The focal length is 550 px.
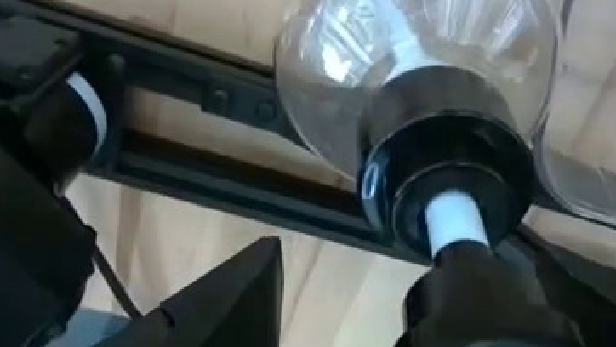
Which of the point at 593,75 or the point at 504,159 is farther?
the point at 593,75

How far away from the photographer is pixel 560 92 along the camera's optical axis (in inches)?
11.35

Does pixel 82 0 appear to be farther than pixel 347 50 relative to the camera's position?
Yes

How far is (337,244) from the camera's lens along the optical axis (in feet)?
1.100

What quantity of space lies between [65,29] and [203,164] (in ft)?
0.318

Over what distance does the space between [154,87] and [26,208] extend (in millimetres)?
117

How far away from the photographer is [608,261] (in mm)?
329

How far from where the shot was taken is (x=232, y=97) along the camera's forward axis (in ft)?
0.880

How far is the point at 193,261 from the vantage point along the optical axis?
343 mm

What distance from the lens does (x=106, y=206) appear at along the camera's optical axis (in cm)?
32.2

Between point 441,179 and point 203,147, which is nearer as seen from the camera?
point 441,179

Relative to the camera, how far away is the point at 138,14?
0.266 meters

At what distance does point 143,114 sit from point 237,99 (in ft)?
0.190

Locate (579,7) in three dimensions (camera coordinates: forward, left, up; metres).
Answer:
(0.263, -0.137, 0.084)

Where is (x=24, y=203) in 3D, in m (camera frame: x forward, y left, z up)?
(0.161, 0.078, -0.008)

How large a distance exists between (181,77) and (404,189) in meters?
0.181

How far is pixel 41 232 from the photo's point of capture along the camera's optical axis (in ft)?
0.529

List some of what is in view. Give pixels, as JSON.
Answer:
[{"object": "clear pump bottle", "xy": [410, 21]}]
